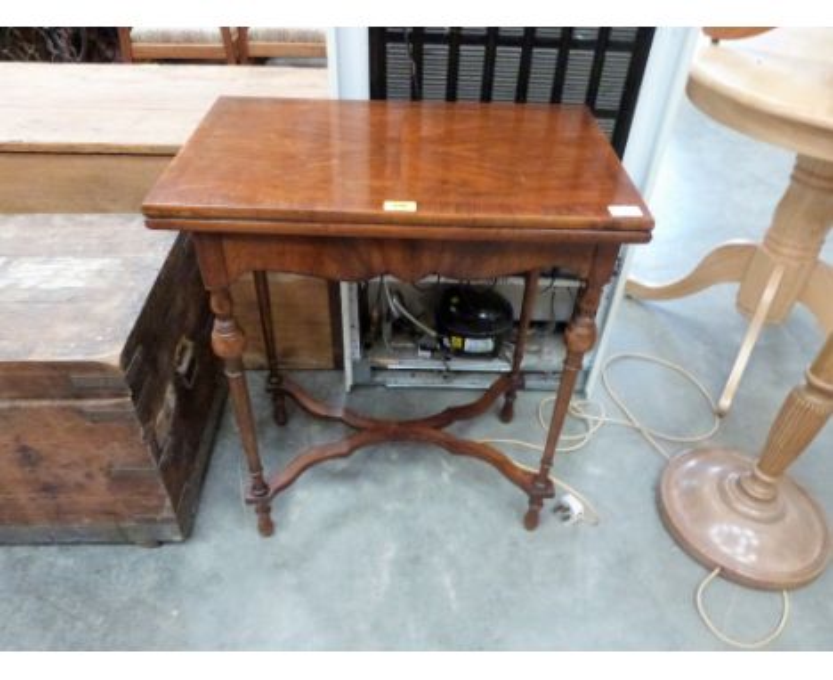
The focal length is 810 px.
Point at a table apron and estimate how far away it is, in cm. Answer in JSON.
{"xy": [385, 259], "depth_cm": 112.3}
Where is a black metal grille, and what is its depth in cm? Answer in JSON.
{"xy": [517, 70], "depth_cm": 142.1}
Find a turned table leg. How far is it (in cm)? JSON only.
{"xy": [566, 387], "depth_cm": 129.3}
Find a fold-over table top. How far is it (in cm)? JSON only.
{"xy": [397, 170], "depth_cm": 115.0}
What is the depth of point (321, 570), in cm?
144.7
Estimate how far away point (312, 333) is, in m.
1.82
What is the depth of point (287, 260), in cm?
112.3
